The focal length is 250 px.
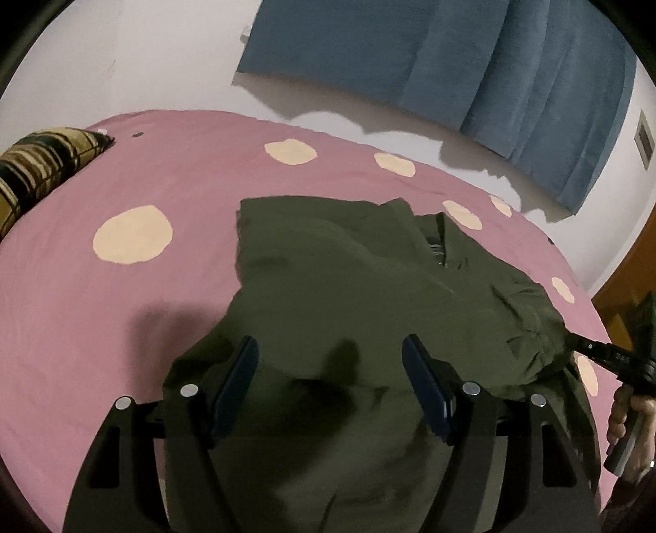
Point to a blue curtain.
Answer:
(451, 61)

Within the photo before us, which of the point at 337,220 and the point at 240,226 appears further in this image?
the point at 337,220

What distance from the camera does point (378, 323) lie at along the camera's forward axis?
209 mm

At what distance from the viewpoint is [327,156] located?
0.46 meters

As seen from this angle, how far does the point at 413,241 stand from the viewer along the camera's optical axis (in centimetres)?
32.4

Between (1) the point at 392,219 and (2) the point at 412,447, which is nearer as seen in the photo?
(2) the point at 412,447

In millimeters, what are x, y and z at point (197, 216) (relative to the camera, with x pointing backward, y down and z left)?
(-253, -63, 150)

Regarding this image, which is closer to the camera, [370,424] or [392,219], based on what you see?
[370,424]

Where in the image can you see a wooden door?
(632,279)

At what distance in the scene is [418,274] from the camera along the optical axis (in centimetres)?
25.4

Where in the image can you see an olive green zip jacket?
[349, 266]

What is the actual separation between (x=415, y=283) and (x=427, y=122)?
707 mm

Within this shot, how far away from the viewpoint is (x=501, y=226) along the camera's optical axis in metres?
0.53

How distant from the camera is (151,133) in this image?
0.38 m

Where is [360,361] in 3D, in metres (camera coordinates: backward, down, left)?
(-0.181, 0.067, -0.024)

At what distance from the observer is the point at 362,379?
0.17 metres

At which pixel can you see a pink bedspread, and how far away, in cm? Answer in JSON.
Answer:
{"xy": [122, 328], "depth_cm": 14.1}

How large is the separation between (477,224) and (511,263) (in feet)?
0.38

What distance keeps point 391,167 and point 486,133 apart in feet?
1.34

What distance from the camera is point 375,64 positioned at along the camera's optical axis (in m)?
0.49

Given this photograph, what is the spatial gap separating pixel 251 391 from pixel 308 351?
5.1 cm
